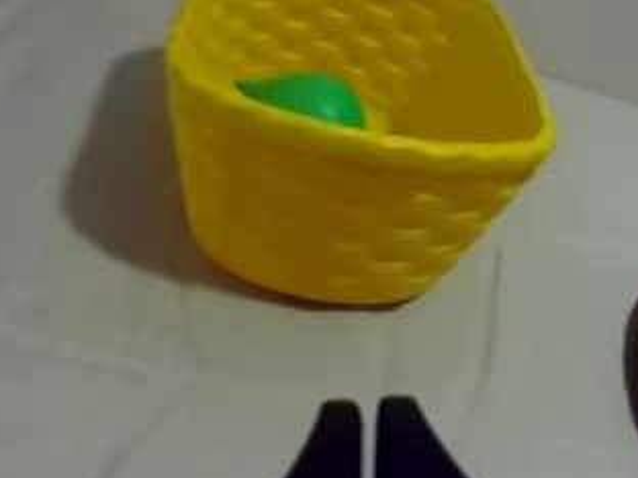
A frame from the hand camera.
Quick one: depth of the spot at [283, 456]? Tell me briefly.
Roughly 328 mm.
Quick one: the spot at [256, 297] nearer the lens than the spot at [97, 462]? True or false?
false
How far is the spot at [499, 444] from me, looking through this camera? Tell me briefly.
The depth is 365 mm.
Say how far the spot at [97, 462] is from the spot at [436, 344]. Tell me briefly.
It comes to 188 mm.
